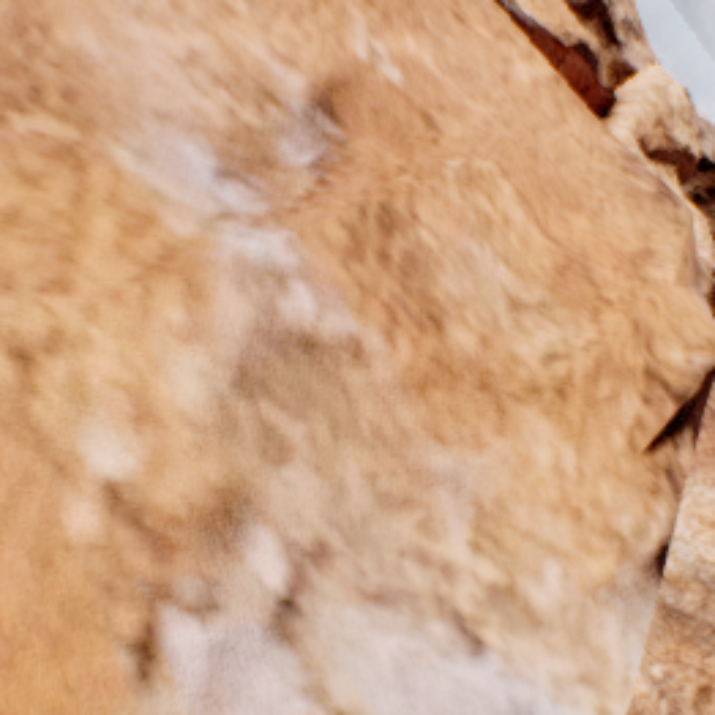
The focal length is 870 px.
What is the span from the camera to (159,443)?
4000 mm

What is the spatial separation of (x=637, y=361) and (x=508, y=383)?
1.76 metres

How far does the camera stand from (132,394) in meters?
4.06

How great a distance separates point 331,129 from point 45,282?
8.67 ft

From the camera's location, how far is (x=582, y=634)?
5220 mm

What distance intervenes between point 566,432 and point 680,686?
52.1 ft

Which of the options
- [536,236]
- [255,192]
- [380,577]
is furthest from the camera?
[536,236]

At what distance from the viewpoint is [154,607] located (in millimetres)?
3414

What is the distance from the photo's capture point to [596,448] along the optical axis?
21.3 ft

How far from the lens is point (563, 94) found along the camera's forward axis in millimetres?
9763

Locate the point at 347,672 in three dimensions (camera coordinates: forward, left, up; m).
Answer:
(3.88, 0.04, -1.45)

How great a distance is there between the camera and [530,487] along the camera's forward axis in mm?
5806

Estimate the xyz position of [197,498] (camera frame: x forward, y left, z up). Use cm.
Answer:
(396, 72, -65)

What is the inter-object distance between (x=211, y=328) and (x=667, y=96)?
140 feet

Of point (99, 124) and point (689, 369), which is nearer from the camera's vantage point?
point (99, 124)

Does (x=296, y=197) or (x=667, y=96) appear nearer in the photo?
(x=296, y=197)

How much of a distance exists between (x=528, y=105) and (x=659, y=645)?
15.7 meters

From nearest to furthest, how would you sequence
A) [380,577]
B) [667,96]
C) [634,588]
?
[380,577] → [634,588] → [667,96]

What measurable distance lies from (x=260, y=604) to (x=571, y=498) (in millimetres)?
2914

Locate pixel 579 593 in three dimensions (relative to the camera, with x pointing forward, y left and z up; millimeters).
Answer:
(5438, -1440, -1529)

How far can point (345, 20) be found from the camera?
23.1ft

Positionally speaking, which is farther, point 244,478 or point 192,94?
point 192,94

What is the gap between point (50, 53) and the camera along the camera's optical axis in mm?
5134
